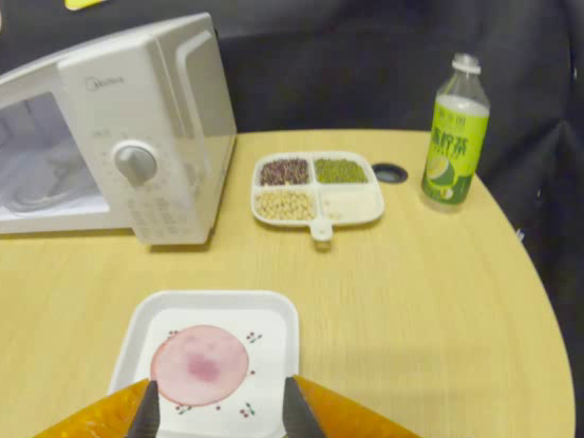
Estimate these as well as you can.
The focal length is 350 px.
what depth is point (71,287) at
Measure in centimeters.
31.9cm
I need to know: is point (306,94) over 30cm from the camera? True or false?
true
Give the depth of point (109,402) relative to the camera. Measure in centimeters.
9.9cm
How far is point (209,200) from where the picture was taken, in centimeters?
36.1cm
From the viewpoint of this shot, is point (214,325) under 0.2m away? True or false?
false
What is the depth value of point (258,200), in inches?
16.1in
